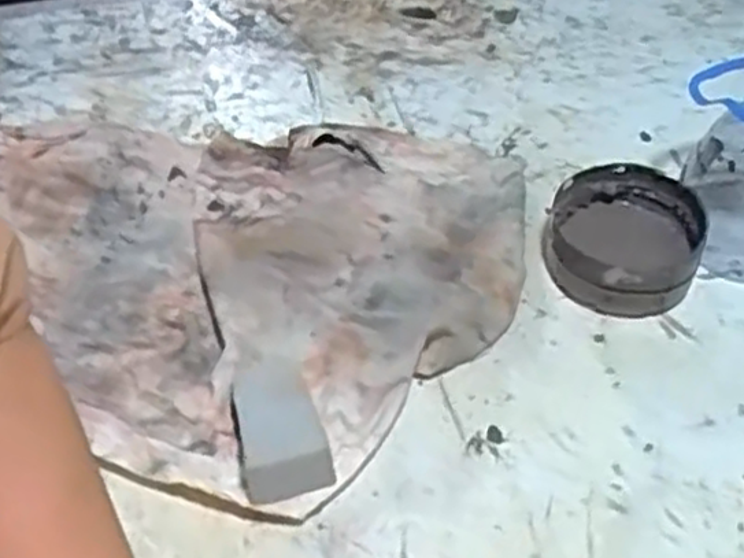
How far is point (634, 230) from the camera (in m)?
0.536
